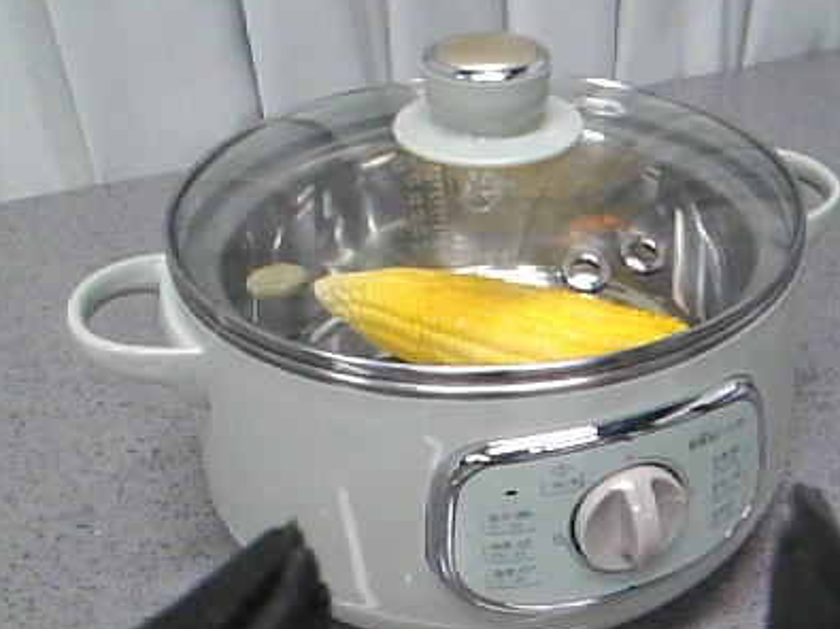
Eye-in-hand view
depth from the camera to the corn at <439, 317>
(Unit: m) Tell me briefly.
I'd estimate 0.429 m.
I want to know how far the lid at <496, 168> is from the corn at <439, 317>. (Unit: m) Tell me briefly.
~0.088 m
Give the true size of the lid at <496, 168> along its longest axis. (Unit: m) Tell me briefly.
I'd put the lid at <496, 168> at 0.232 m.
